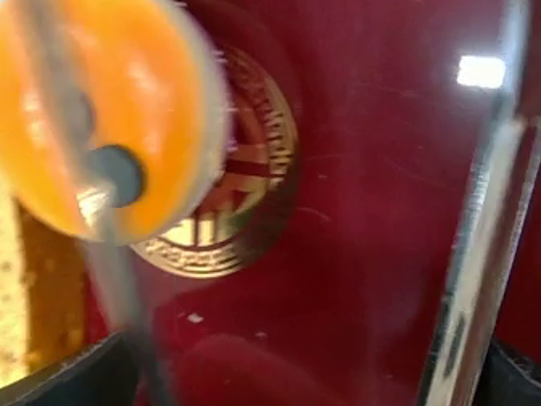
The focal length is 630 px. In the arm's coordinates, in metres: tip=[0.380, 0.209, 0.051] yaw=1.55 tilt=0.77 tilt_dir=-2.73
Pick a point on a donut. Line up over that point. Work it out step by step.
Donut: at (105, 97)
Spot straight below the gripper: (349, 320)
Offset right in the picture ≈ -0.049 m
Offset up in the picture ≈ 0.059 m
Picture right, in the arm's axes = (cos(yaw), sin(yaw)) = (cos(1.55), sin(1.55)) = (0.021, 1.000)
Picture up, in the arm's axes = (-sin(yaw), cos(yaw)) = (-1.000, 0.021)
Move = offset right × picture right + offset up × picture up = -0.049 × (0.021, 1.000) + 0.059 × (-1.000, 0.021) = (-0.060, -0.048) m
New position = tip + move = (0.380, 0.209) + (-0.060, -0.048) = (0.320, 0.161) m
Length of the move = √((-0.060)² + (-0.048)²) = 0.077 m
Lined up before moving (within 0.02 m)? 0.077 ≥ 0.02, so no
